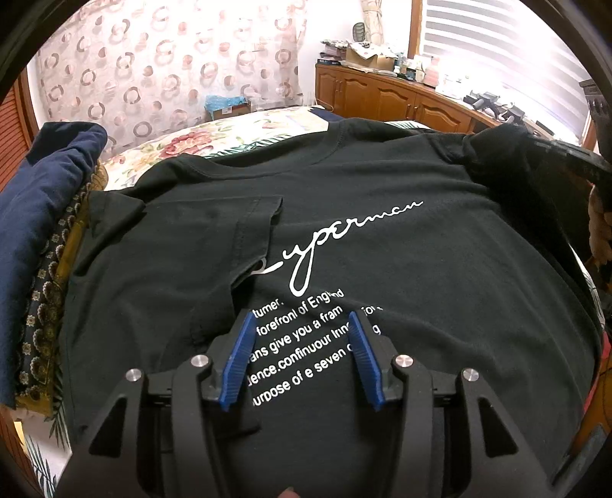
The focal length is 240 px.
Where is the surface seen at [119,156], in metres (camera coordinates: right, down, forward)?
(-0.973, -0.523, 0.879)

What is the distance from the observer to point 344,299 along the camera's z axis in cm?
13.8

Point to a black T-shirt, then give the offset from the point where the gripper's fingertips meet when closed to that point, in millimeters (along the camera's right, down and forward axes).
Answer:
(382, 245), offset (57, -43, 36)

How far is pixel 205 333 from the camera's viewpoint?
11.4 cm

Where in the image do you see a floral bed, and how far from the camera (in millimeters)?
[214,141], 914 millimeters

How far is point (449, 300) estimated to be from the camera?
0.138 metres

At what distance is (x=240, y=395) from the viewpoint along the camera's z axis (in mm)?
99

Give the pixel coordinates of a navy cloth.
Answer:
(50, 184)

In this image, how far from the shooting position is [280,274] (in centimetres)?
14.8

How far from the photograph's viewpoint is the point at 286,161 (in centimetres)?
23.7

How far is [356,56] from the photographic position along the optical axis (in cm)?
124.1

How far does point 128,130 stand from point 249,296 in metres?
1.989

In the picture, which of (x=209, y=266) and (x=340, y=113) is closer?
(x=209, y=266)

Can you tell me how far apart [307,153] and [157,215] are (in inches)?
6.73

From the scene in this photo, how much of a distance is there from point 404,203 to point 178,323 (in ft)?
0.671

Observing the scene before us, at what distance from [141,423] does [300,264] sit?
12.7 cm

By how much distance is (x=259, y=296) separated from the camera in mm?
138

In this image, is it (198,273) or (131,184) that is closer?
(198,273)

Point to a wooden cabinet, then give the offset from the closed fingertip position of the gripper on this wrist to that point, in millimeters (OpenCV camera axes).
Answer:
[397, 95], offset (590, -1044, 1025)

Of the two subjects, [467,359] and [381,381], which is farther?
[467,359]

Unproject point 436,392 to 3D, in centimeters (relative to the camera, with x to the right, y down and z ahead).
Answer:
(4.7, 4.8, 6.4)
